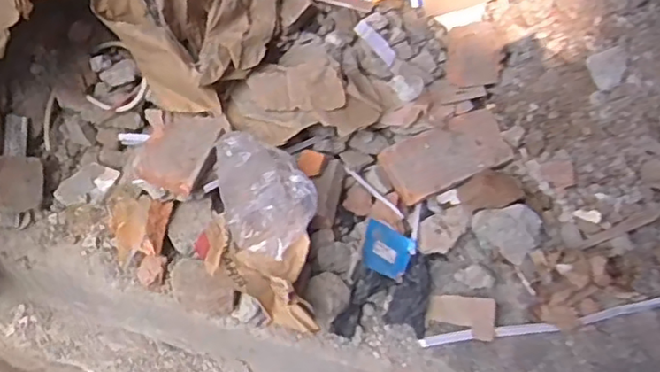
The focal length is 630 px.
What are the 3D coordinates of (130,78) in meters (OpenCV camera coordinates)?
(-0.338, -0.182, 1.038)

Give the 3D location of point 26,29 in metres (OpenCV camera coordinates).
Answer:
(-0.526, -0.271, 1.050)

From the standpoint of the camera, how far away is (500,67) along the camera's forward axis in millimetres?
1065

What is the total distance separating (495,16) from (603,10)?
18.5 cm

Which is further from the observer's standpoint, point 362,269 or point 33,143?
point 33,143

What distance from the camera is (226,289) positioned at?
2.996 ft

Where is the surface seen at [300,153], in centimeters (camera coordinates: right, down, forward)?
(-4.7, -5.1, 98.2)

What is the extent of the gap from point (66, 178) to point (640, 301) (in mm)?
937

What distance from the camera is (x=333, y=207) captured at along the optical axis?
0.975m

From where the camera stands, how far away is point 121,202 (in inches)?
39.45

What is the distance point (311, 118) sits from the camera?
95.2 centimetres

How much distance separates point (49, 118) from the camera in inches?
41.60

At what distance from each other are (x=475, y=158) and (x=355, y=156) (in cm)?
19.5

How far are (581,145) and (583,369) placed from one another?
13.76 inches

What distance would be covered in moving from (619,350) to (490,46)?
495mm

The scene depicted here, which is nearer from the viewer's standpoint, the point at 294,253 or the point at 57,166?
the point at 294,253

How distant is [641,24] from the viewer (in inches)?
41.45

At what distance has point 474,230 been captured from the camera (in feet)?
3.328

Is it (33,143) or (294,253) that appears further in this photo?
(33,143)

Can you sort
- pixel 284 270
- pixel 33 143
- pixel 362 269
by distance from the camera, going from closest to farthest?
pixel 284 270
pixel 362 269
pixel 33 143

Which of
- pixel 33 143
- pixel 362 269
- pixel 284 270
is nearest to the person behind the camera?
pixel 284 270

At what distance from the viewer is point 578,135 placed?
40.72 inches

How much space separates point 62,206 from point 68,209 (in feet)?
0.041
